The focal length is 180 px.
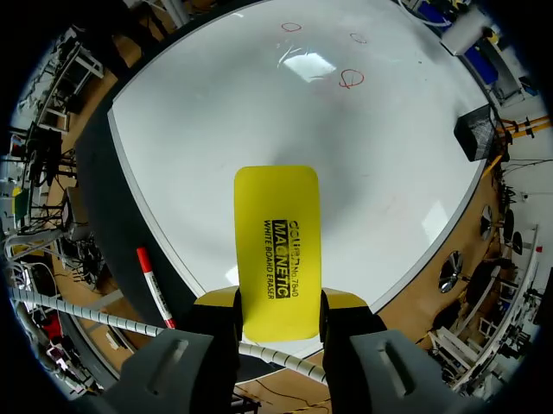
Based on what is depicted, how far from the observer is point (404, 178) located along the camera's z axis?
19.7 centimetres

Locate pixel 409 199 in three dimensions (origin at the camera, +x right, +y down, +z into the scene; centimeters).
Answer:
(16.9, -1.5, 19.7)

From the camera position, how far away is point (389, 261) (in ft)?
0.66

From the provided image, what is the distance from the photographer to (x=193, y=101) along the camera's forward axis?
7.82 inches

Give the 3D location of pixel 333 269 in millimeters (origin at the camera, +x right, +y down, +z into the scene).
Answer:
(62, 69, 202)

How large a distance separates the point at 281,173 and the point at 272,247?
3.8cm

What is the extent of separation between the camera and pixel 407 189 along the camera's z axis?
0.20 meters

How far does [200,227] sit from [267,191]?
0.472ft

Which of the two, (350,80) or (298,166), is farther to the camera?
(350,80)

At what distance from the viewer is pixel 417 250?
199 millimetres

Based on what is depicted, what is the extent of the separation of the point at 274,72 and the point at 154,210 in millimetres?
249

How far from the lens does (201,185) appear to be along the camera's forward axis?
201 millimetres

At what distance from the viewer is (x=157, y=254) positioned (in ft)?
0.68

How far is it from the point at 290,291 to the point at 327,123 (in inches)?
7.48

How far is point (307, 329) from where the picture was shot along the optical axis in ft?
0.29

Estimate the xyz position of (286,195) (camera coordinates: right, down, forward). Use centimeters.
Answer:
(0.3, -0.8, 9.4)

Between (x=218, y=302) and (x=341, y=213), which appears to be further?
(x=341, y=213)

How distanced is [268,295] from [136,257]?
0.820 ft

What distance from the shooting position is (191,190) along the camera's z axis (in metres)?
0.20

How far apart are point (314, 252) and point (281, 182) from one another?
4.0cm

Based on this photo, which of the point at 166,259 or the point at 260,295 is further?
the point at 166,259
